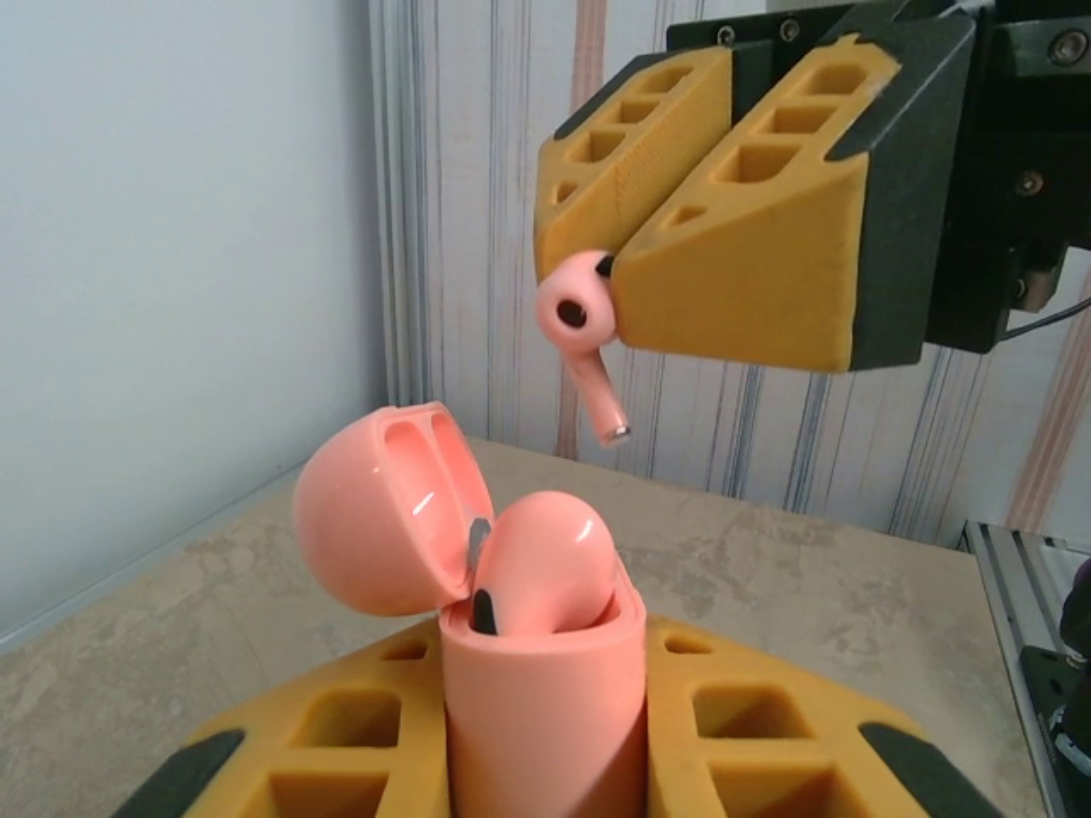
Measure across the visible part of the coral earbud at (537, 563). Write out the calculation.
Actual size ≈ 1.5 cm
Edges: (478, 563), (616, 563)
Size in the image = 616 − 478 = 138 px
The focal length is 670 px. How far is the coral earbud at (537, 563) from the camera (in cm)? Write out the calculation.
Distance = focal length × actual size / size in the image = 670 × 1.5 / 138 = 7.3 cm
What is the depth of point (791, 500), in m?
0.799
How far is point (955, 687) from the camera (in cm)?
50.2
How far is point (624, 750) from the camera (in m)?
0.063
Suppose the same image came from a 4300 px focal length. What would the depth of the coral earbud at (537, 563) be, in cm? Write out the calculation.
Distance = focal length × actual size / size in the image = 4300 × 1.5 / 138 = 46.7 cm
